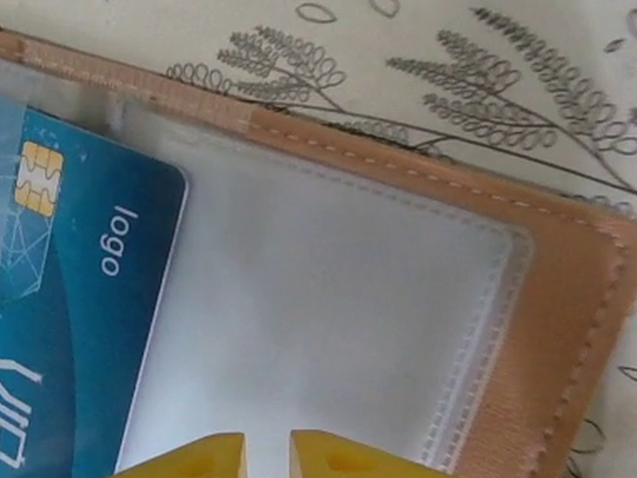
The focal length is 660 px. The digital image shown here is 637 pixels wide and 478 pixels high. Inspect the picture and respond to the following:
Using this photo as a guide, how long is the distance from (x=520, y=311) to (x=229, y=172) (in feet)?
0.158

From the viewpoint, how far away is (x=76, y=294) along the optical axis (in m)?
0.109

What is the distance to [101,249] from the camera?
0.107 meters

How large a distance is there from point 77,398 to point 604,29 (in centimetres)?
10.2

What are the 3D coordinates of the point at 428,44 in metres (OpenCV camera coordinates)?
(0.016, -0.028, 0.096)

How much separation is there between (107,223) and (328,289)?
0.038 metres

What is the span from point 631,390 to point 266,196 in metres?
0.060

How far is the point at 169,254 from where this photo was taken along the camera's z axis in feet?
0.345

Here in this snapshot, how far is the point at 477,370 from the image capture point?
101 millimetres

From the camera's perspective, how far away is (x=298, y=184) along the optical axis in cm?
10.1

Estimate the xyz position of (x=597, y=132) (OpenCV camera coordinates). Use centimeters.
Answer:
(3.8, -1.5, 9.3)

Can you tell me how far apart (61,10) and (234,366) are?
2.68 inches

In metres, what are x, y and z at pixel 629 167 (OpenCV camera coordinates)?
(0.043, -0.010, 0.093)

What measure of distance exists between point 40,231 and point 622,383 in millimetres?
95

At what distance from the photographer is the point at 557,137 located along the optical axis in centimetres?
9.4

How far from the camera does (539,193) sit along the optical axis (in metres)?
0.096

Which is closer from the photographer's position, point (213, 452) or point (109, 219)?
point (213, 452)

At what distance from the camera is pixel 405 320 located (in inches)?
3.97

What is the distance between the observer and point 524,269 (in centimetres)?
9.7

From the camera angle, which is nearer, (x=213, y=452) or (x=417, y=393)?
(x=213, y=452)

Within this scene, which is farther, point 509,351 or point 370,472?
point 509,351
